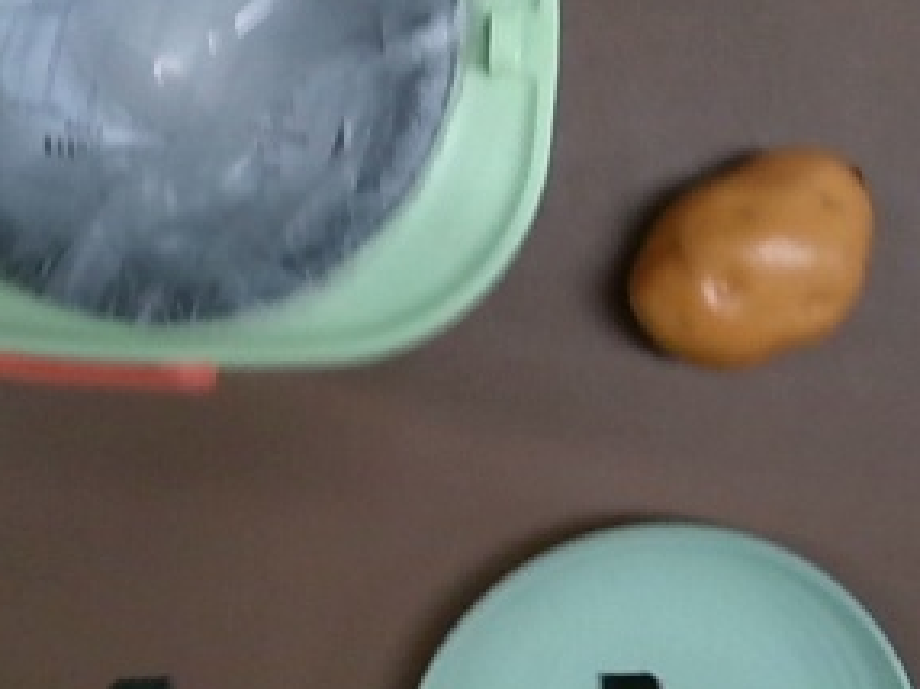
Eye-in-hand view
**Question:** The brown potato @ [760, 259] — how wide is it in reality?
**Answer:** ~9.0 cm

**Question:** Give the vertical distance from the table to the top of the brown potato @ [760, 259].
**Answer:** ~5.4 cm

